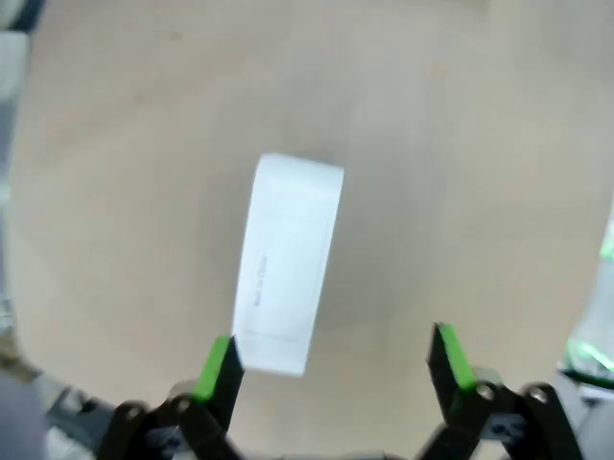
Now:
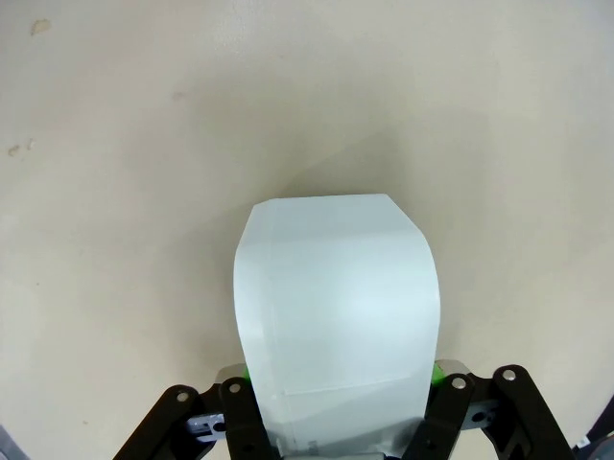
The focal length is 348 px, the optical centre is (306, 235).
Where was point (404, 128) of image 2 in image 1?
[356, 139]
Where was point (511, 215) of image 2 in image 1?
[420, 204]
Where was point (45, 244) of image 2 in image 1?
[136, 160]
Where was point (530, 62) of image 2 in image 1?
[444, 114]
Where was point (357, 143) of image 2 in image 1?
[329, 142]
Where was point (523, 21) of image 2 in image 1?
[444, 89]
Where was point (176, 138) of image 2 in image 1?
[237, 119]
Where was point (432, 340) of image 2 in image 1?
[329, 208]
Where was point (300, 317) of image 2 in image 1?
[274, 178]
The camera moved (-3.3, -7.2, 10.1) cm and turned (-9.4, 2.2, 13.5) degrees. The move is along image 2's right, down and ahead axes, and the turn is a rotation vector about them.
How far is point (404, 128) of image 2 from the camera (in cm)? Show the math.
Same point in image 1: (356, 139)
Lens distortion: small
Corrected for the turn = (356, 139) rotated by (9.4, -2.2, -13.5) degrees = (313, 67)
Shift in x = 313 - 404 = -91 px
Pixels from centre = 313 - 306 = 7 px
Depth = (focal length × move right - pixels from centre × move ahead) / shift = (348 × (-3.3) - 7 × 10.1) / (-91) = (-1148.4 - 70.7) / (-91) = -1219.1 / (-91) = 13.4 cm
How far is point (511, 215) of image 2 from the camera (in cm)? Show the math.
Same point in image 1: (420, 204)
Lens distortion: too large to triangulate
Estimated depth ≈ 14.4 cm
